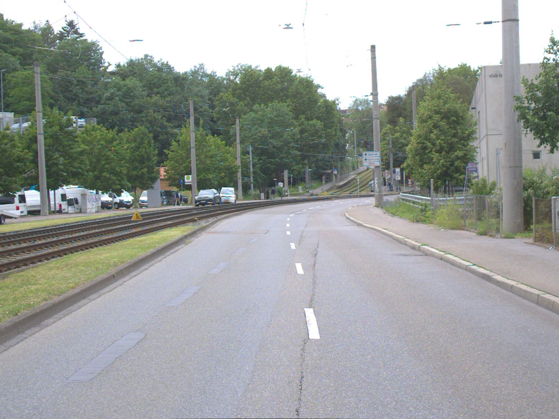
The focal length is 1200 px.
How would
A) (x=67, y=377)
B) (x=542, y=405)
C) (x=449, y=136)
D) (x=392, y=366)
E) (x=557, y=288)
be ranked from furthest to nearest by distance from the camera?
(x=449, y=136) → (x=557, y=288) → (x=392, y=366) → (x=67, y=377) → (x=542, y=405)

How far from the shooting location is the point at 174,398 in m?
8.71

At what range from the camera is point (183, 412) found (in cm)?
812

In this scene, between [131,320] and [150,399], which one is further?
[131,320]

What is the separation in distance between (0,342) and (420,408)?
14.8ft

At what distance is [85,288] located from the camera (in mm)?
16838

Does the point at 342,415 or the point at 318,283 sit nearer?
the point at 342,415

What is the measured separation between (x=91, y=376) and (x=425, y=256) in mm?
16977

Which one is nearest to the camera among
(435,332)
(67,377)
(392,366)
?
(67,377)

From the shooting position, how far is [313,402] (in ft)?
28.2

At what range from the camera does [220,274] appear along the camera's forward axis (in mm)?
20552

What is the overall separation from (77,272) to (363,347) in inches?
377

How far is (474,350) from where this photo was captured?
1134 cm

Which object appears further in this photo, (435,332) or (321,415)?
(435,332)

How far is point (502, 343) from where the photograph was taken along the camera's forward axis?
1198cm

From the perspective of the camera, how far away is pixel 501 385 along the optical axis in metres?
9.35

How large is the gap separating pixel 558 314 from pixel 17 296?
23.6ft

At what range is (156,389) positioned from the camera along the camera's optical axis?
9021 mm

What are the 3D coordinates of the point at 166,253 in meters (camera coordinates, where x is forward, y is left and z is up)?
(25.92, 2.45, -0.95)

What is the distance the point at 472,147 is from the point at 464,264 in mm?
35782

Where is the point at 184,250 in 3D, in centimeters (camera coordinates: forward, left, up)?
(2874, 229, -98)

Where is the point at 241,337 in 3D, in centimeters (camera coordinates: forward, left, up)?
(1219, 39, -130)

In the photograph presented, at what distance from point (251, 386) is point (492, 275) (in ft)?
37.7
